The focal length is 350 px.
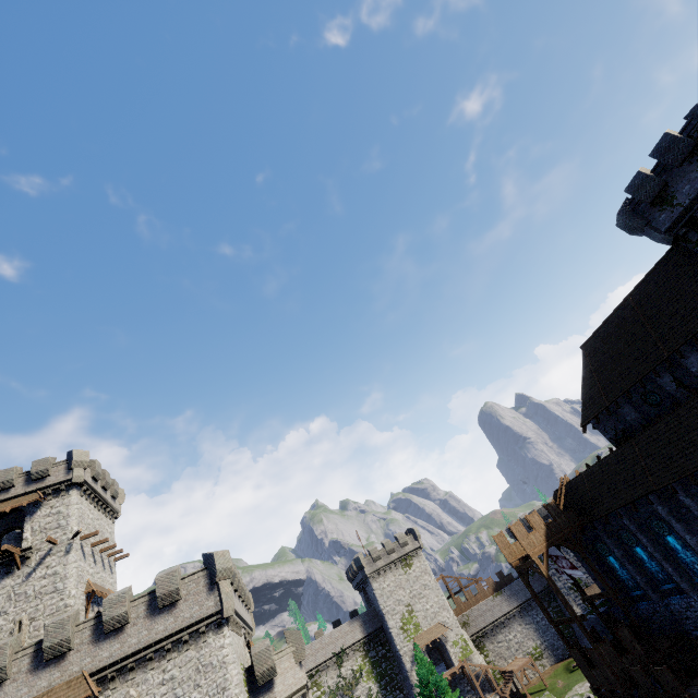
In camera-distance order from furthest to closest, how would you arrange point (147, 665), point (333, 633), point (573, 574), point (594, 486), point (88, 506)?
point (333, 633) → point (88, 506) → point (594, 486) → point (573, 574) → point (147, 665)

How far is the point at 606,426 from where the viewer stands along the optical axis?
1139 inches

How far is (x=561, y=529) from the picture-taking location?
2770 centimetres

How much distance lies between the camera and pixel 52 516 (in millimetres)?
30219

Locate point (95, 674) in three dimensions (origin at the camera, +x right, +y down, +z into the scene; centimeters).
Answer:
(-1470, 1887, 2023)

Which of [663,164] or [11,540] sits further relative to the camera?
[11,540]

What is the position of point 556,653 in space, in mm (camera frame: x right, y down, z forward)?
(29617, 43454, 49750)

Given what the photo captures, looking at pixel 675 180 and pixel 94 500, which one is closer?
pixel 675 180

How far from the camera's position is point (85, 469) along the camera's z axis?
33.3m

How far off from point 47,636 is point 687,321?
1731 inches

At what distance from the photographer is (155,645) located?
21406 millimetres

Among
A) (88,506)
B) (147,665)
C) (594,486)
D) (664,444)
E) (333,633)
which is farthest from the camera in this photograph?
(333,633)

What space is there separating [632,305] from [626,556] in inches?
761

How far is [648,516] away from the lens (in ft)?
80.7

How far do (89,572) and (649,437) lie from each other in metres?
46.1

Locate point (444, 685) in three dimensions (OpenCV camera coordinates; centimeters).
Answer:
(896, 3160, 3278)

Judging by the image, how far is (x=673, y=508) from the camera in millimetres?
23125

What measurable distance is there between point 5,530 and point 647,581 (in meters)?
51.7

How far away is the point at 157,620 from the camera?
2212 centimetres

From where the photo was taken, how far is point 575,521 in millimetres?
28266

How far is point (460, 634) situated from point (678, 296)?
2047 inches

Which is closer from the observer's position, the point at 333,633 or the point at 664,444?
the point at 664,444

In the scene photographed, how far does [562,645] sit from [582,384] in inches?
1765
